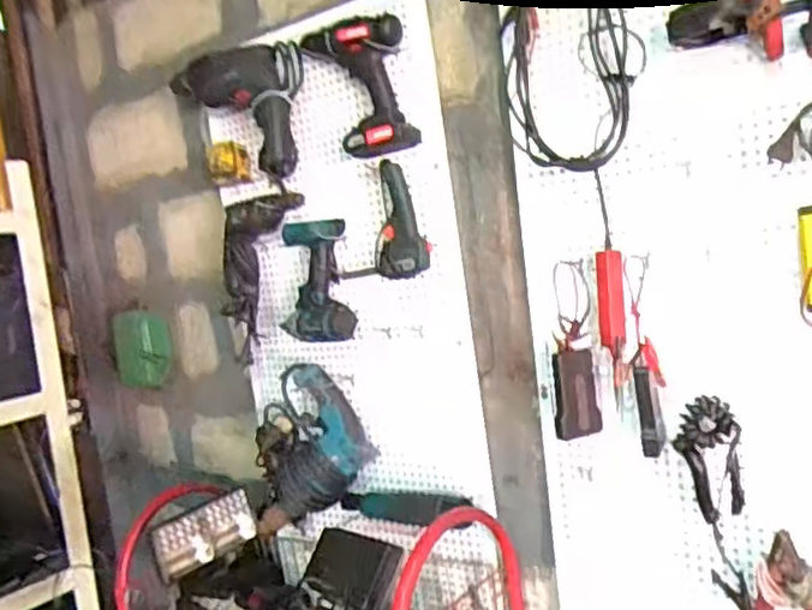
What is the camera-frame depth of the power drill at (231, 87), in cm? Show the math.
Edges: (275, 42), (275, 180)
Actual size across the view ~ 23.5 cm
Size in the image = 180 - 42 = 138 px
Focal length ~ 750 px
Depth = focal length * actual size / size in the image = 750 * 23.5 / 138 = 127.7 cm
